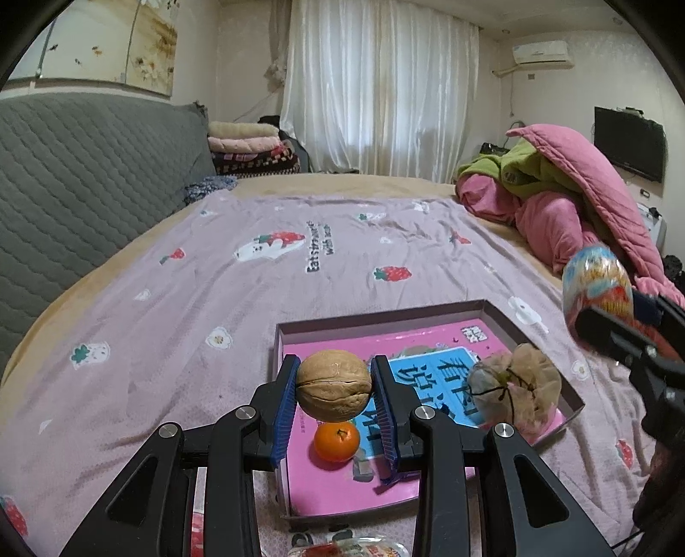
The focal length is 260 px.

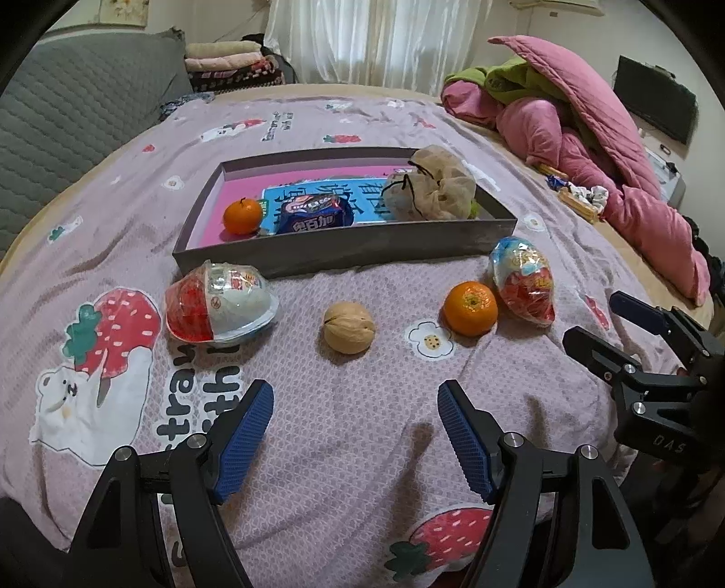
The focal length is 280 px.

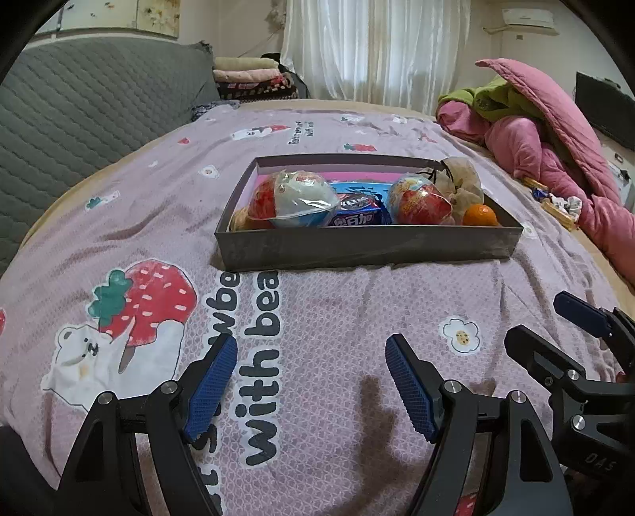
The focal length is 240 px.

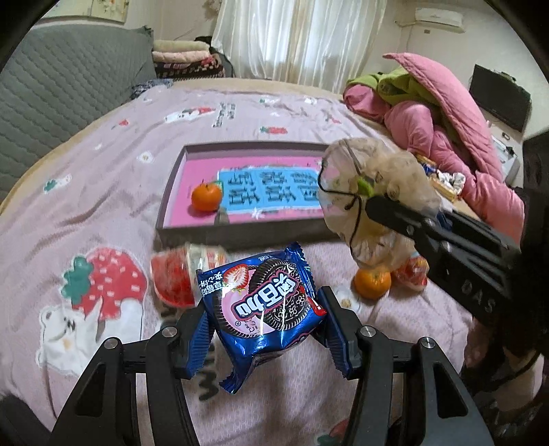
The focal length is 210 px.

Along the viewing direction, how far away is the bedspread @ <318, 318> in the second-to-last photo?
6.3 in
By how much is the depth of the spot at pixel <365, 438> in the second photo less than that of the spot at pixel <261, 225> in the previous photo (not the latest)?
1.6 in
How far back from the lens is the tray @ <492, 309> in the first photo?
13.4 in
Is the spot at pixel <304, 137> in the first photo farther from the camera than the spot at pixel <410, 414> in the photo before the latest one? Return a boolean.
true
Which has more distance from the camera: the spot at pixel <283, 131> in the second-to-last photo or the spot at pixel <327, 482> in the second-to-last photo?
the spot at pixel <283, 131> in the second-to-last photo
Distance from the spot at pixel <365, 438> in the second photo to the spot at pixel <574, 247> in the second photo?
13.4 in
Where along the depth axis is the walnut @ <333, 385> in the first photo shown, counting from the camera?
3.8 in
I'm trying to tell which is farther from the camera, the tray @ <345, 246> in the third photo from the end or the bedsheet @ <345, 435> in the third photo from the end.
the tray
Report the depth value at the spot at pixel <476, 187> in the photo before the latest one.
8.3 in
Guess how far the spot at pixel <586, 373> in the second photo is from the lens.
6.4 in
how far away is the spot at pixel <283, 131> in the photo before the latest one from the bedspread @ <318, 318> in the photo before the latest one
21.9 in
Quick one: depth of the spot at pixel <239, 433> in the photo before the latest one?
4.0 in
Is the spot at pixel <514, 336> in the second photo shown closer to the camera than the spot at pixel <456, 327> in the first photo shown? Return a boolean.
true
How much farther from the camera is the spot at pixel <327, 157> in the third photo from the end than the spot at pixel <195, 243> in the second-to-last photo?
5.1 in
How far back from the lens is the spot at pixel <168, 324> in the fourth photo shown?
5.9 in
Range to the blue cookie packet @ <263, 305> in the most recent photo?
3.7 in
